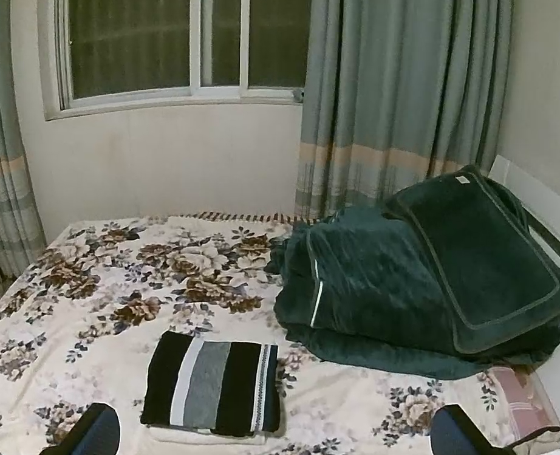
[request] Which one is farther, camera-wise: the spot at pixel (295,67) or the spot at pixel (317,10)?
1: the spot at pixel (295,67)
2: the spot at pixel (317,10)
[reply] 1
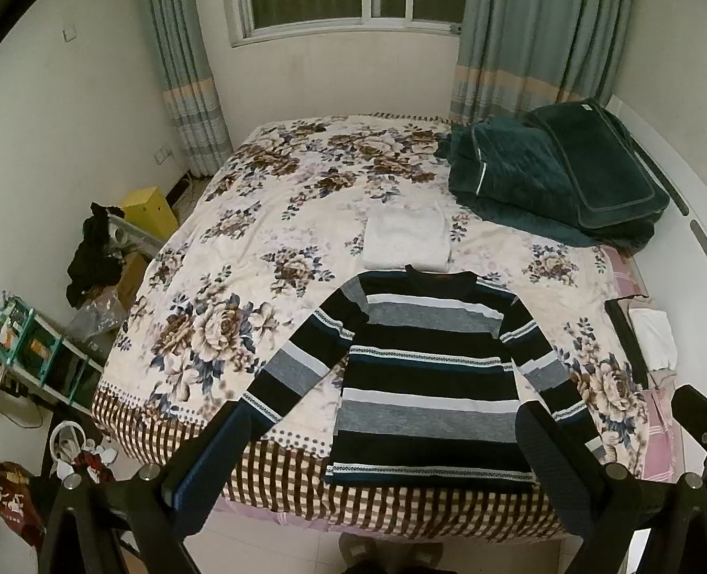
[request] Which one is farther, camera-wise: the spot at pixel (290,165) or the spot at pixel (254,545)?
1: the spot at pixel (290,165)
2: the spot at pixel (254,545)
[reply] 1
